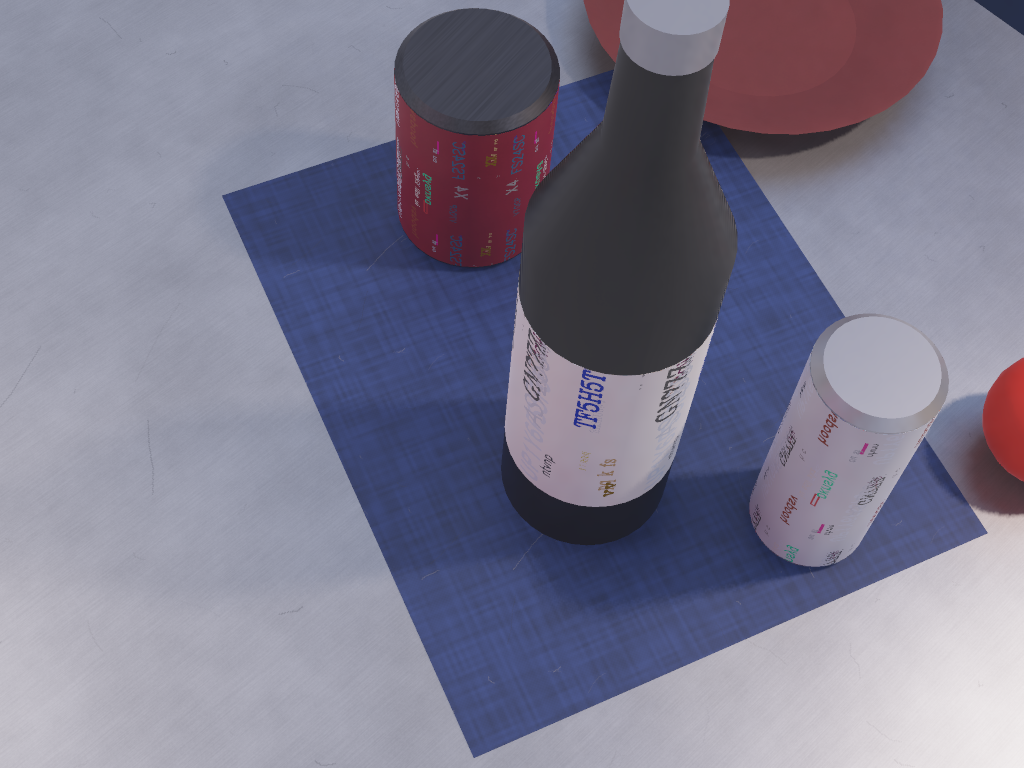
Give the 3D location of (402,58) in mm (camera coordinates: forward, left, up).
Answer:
(669, 49, 144)

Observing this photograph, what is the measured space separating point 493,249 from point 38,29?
0.287 metres

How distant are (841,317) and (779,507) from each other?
0.140 m

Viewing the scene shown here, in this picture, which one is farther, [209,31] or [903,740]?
[209,31]

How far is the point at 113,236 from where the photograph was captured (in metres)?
0.746

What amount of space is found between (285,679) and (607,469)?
6.46 inches

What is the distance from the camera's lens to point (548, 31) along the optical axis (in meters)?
0.828

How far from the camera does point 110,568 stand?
0.659 meters

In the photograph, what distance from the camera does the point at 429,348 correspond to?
2.370 ft

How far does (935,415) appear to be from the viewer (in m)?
0.567

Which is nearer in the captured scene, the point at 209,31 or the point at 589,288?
the point at 589,288

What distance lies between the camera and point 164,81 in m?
0.797

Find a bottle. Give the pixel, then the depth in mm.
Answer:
(620, 289), 507 mm

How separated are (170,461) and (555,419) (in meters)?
0.200

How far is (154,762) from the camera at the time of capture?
0.617 meters

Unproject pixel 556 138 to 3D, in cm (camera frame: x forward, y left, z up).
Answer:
(79.1, -2.3, 12.9)

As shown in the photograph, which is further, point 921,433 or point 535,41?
point 535,41

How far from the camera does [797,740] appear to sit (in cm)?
63.5
